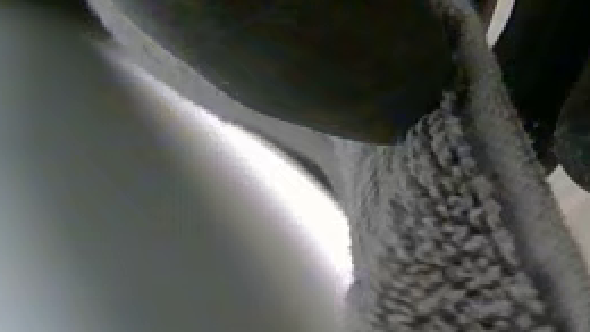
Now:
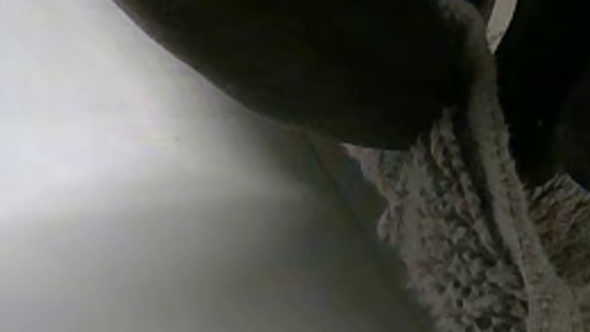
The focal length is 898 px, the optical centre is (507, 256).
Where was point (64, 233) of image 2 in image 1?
out of view
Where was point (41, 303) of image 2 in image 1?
out of view
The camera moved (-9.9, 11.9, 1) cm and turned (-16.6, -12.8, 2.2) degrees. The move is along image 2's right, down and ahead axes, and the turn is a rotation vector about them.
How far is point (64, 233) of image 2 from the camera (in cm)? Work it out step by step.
Same point in image 1: out of view, so can't triangulate
Depth ≈ 14.0 cm
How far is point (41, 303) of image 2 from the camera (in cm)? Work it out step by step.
Same point in image 1: out of view, so can't triangulate
Depth ≈ 13.1 cm
